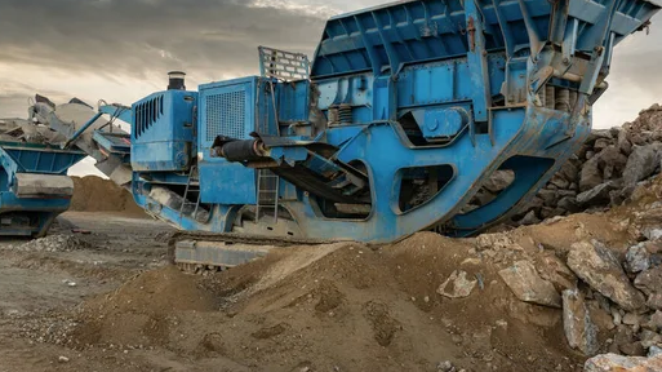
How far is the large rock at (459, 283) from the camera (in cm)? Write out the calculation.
Edge pixels: (465, 271), (446, 297)
Real size ≈ 30.4 cm
Size in pixels = √((465 − 446)² + (297 − 271)²) = 32 px
Focal length ≈ 710 px
Distance from the camera = focal length × real size / size in pixels = 710 × 30.4 / 32 = 674.5 cm
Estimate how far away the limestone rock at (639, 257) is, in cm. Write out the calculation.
Edge pixels: (637, 243), (637, 273)
Real size ≈ 26.9 cm
Size in pixels = 273 − 243 = 30 px
Distance from the camera = focal length × real size / size in pixels = 710 × 26.9 / 30 = 636.6 cm
